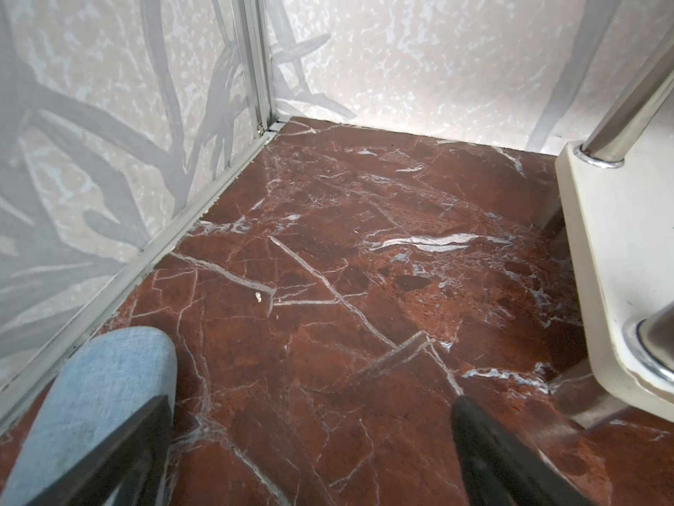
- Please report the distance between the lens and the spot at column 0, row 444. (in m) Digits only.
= 0.146
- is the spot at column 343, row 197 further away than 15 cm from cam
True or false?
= True.
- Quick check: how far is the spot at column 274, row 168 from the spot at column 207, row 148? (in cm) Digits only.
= 11.8
